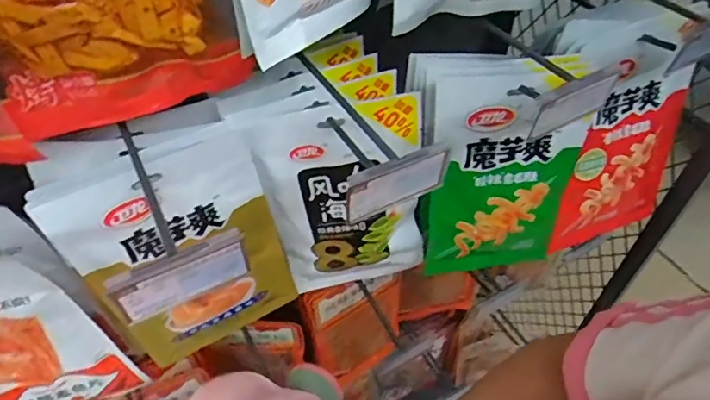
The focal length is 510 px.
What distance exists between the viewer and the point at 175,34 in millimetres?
328

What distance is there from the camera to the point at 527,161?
508 mm

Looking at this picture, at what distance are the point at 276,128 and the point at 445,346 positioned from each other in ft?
2.320

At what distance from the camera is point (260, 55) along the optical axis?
0.347 meters

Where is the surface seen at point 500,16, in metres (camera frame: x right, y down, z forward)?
(0.129, -0.163, 0.454)

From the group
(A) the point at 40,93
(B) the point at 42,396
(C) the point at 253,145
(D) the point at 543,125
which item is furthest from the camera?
(B) the point at 42,396

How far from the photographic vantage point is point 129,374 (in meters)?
0.520

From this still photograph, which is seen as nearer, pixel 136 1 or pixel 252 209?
pixel 136 1

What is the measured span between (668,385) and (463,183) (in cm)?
26.7

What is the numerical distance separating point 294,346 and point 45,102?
19.75 inches

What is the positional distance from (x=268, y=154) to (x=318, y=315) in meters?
0.326

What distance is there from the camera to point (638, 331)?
0.346 m

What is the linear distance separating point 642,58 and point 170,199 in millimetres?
470

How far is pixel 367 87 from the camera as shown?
1.553ft

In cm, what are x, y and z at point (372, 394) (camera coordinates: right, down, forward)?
(3.6, 39.8, 104.7)

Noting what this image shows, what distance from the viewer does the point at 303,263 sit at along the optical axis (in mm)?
594

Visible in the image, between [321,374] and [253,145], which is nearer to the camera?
[253,145]

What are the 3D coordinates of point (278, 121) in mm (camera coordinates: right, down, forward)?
(-66, -68, 446)

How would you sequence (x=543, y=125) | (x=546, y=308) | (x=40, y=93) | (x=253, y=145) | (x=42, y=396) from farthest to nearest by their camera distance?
(x=546, y=308), (x=42, y=396), (x=253, y=145), (x=543, y=125), (x=40, y=93)

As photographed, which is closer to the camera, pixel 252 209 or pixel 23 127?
pixel 23 127

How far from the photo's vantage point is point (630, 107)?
0.547 meters

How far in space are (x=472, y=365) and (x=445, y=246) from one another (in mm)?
580

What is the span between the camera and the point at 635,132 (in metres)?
0.561
